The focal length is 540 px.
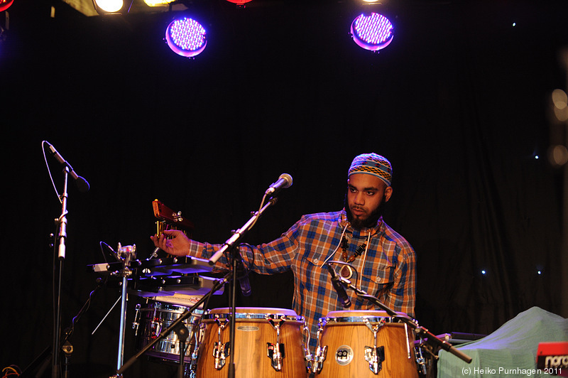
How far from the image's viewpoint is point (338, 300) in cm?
373

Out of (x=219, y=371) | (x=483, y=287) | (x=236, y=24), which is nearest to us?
(x=219, y=371)

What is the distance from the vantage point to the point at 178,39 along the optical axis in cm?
465

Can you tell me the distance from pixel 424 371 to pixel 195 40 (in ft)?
10.7

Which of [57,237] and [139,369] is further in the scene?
[139,369]

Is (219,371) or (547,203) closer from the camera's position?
(219,371)

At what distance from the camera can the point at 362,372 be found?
2682 mm

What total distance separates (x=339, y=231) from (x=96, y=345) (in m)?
2.34

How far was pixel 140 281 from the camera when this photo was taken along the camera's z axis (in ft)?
11.1

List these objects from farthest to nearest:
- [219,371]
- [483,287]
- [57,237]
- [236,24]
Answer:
1. [236,24]
2. [483,287]
3. [57,237]
4. [219,371]

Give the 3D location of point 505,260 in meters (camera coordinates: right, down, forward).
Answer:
(1.73, 0.56, 4.17)

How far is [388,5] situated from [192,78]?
1.85 metres

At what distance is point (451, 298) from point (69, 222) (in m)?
3.36

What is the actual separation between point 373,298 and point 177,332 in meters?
0.99

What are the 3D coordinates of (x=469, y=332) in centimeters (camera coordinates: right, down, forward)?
(144, 112, 416)

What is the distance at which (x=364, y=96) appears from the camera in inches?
182

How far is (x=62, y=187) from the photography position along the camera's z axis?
5.03 metres

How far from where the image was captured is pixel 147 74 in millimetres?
5043

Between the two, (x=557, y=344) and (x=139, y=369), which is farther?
(x=139, y=369)

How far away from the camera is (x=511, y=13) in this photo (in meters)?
4.50

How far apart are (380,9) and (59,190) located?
328 cm

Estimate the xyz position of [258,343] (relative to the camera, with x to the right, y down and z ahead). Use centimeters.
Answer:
(-13, 80, 279)

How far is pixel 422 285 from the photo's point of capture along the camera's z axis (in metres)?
4.27
